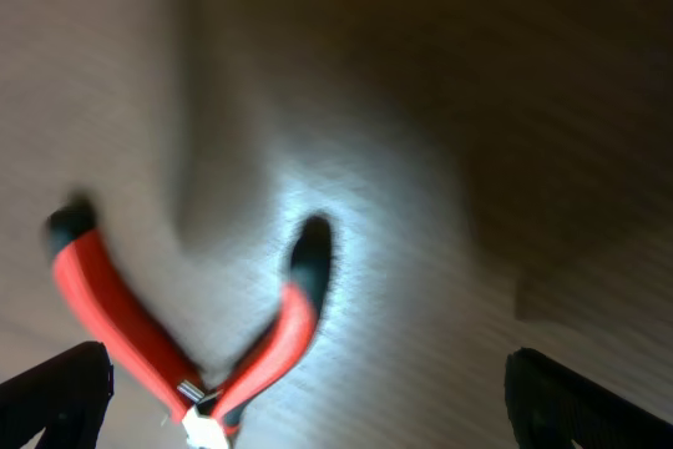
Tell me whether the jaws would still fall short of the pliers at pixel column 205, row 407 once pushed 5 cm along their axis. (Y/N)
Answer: N
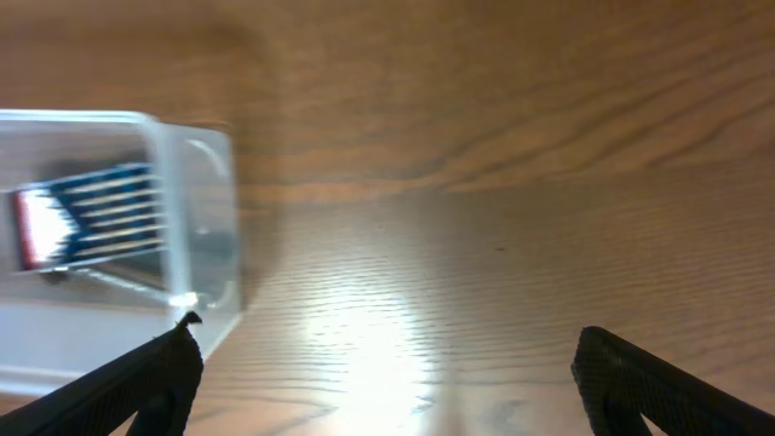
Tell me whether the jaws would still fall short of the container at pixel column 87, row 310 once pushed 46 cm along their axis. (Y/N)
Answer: N
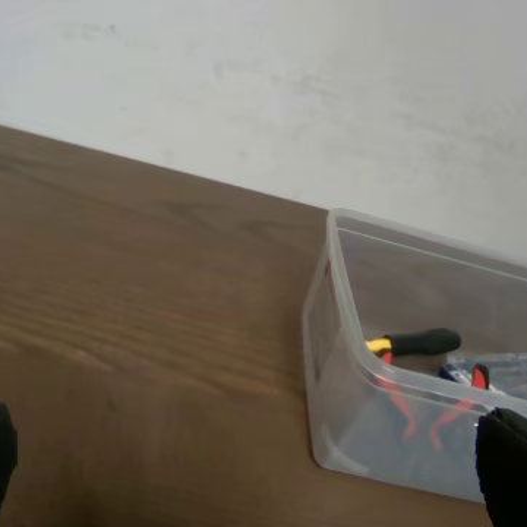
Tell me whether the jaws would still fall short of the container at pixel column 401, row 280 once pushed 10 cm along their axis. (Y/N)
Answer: Y
